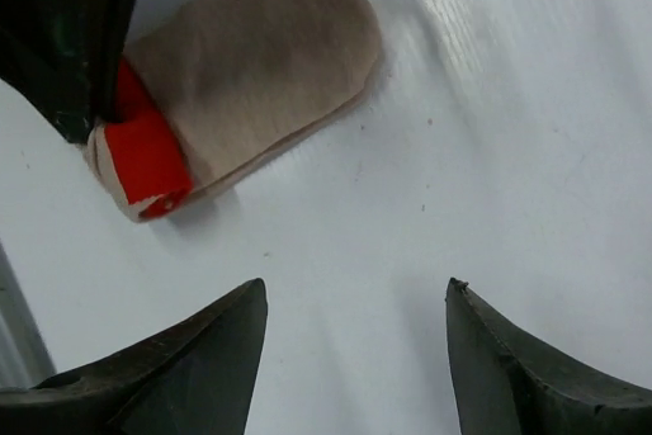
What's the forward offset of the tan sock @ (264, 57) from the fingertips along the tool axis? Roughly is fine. 13 centimetres
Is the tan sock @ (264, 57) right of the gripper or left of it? left
